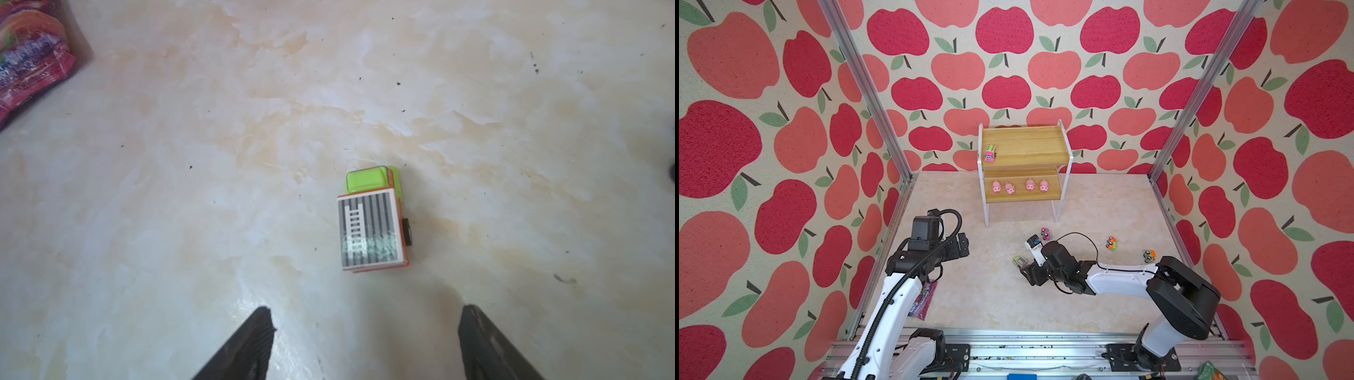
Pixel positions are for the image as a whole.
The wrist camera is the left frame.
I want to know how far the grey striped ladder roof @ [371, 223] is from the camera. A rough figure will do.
Roughly 0.12 m
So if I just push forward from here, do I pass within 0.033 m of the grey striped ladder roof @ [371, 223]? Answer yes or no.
Yes
